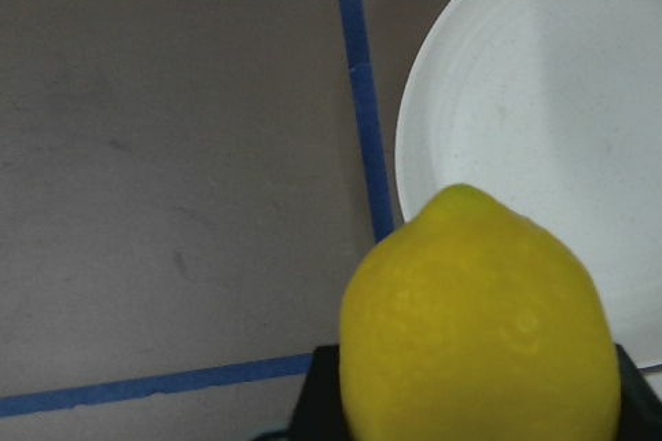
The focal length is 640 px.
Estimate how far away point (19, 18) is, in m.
0.27
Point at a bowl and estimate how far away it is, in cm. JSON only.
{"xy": [629, 78], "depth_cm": 29.1}
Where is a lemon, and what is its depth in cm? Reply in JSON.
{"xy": [480, 367], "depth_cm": 12.5}
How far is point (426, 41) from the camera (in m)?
0.26
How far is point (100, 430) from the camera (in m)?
0.30
